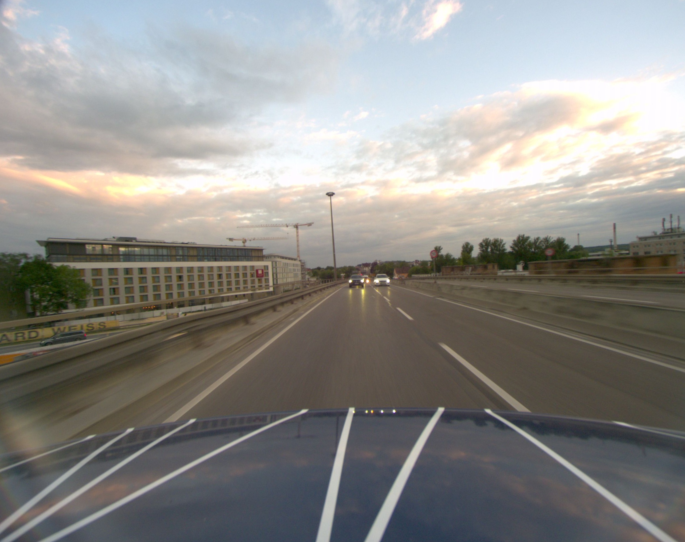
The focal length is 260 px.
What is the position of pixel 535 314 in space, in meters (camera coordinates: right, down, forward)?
(6.28, 1.41, 8.28)

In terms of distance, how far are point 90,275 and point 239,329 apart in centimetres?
9843

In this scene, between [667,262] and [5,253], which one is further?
[5,253]

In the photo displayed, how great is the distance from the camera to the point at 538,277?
2141 centimetres

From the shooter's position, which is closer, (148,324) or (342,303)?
(342,303)

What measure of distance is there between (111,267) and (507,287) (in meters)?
102

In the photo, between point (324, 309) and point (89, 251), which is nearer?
point (324, 309)

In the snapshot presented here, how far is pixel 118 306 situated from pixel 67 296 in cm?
1118

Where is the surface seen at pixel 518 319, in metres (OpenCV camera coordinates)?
(5.62, 1.54, 8.13)

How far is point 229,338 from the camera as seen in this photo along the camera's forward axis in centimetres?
659

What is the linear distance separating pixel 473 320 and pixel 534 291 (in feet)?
35.3

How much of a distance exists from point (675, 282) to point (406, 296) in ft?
42.5

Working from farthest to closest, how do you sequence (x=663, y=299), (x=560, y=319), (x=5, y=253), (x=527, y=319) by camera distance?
(x=5, y=253), (x=663, y=299), (x=527, y=319), (x=560, y=319)

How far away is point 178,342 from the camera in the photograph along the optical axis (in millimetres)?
4811

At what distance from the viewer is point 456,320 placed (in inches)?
341

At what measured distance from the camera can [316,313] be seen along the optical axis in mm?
11515

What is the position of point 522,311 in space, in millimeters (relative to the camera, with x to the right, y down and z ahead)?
(6354, 1417, 9012)

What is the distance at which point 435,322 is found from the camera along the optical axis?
8.46m

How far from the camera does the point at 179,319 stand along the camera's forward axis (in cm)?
6678

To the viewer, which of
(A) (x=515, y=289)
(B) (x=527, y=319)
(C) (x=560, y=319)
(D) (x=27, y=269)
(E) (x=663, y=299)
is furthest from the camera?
(D) (x=27, y=269)

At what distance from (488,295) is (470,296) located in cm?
193

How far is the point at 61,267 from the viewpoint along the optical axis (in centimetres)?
6262

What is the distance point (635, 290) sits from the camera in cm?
1325
